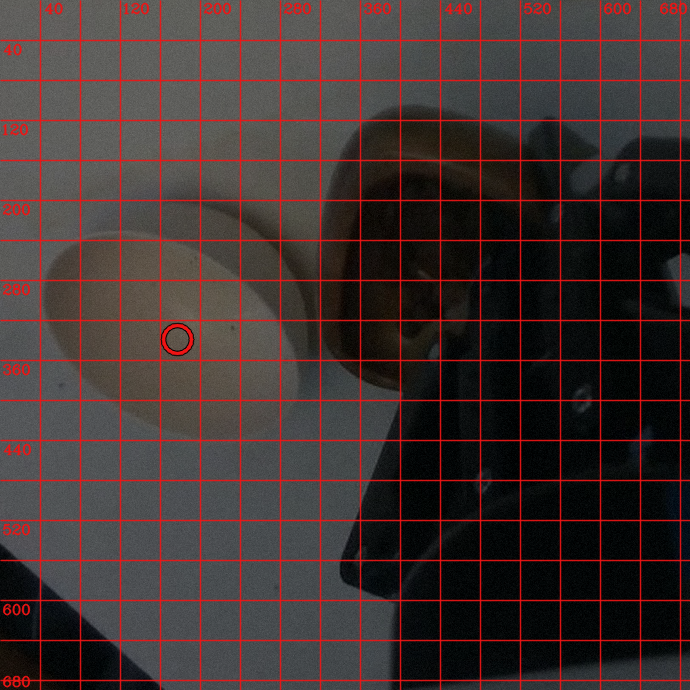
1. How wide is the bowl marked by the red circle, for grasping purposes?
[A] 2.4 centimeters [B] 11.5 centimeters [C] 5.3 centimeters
B
